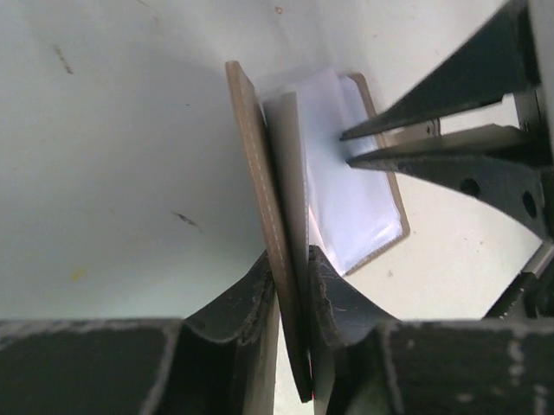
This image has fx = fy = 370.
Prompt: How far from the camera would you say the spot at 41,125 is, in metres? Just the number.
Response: 0.128

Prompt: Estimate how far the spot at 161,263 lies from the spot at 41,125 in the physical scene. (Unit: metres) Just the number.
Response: 0.063

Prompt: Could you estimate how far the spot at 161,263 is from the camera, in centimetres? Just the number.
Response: 14.8

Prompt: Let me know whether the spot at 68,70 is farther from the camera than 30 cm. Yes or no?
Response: No.

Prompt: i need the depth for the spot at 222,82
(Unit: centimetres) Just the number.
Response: 16.7

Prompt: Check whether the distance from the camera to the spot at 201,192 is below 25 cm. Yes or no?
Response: Yes.

